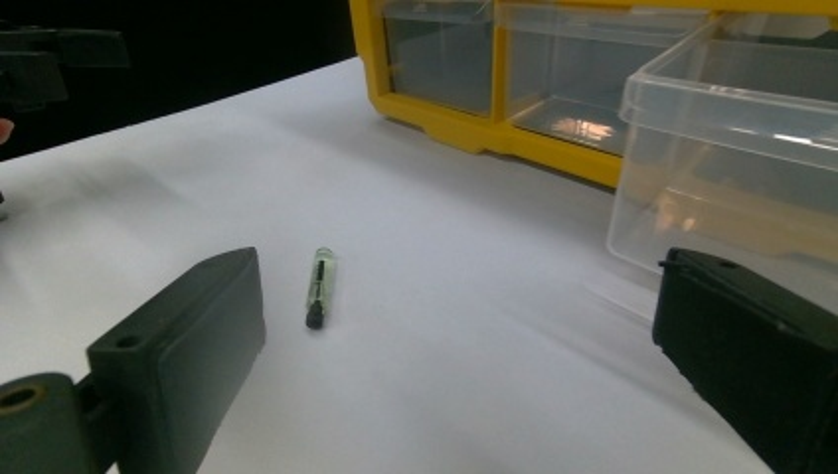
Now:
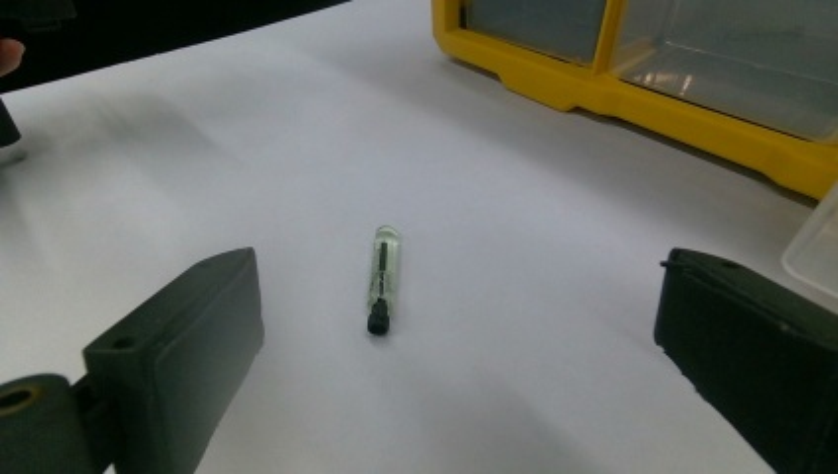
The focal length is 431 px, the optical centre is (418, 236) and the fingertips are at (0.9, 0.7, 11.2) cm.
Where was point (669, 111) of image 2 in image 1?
[552, 148]
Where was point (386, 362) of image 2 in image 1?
[321, 350]
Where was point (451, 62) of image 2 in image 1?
[385, 120]
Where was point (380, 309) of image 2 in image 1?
[316, 308]
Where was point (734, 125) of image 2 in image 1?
[599, 156]
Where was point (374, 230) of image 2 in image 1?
[314, 252]
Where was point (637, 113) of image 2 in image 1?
[530, 151]
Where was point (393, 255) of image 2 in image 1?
[329, 269]
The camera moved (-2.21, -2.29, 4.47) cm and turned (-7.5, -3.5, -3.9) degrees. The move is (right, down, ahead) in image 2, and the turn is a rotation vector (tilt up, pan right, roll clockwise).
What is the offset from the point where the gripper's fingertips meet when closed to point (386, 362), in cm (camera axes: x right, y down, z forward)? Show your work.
In image 1: (321, 350)
Lens distortion: small
Without the rotation = (321, 350) rotated by (7.5, 3.5, 3.9) degrees = (345, 285)
Shift in y = 285 - 362 = -77 px
Pixels from centre = 285 - 236 = 49 px
Depth = (focal length × move down - pixels from centre × move ahead) / shift = (431 × (-2.29) - 49 × 4.47) / (-77) = (-986.99 - 219.03) / (-77) = -1206.02 / (-77) = 15.7 cm
Right of the camera = (x - centre x) × depth / focal length = (386 - 418) × 15.7 / 431 = -1.2 cm
Down from the camera = (y - centre y) × depth / focal length = (362 - 236) × 15.7 / 431 = 4.6 cm
From the fingertips = (right, down, depth) - fingertips = (-1.2, 4.6, 15.7) - (0.9, 0.7, 11.2) = (-2.1, 3.9, 4.5) cm
If I closed now, would that point be between the fingertips? no
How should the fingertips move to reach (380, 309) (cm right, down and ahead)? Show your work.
In image 1: (316, 308)
Lens distortion: small
Without the rotation = (316, 308) rotated by (7.5, 3.5, 3.9) degrees = (342, 244)
Shift in y = 244 - 309 = -65 px
Pixels from centre = 244 - 236 = 8 px
Depth = (focal length × move down - pixels from centre × move ahead) / shift = (431 × (-2.29) - 8 × 4.47) / (-65) = (-986.99 - 35.76) / (-65) = -1022.75 / (-65) = 15.7 cm
Right of the camera = (x - centre x) × depth / focal length = (380 - 418) × 15.7 / 431 = -1.4 cm
Down from the camera = (y - centre y) × depth / focal length = (309 - 236) × 15.7 / 431 = 2.7 cm
From the fingertips = (right, down, depth) - fingertips = (-1.4, 2.7, 15.7) - (0.9, 0.7, 11.2) = (-2.3, 2.0, 4.5) cm
If I closed now, would that point be between the fingertips? no
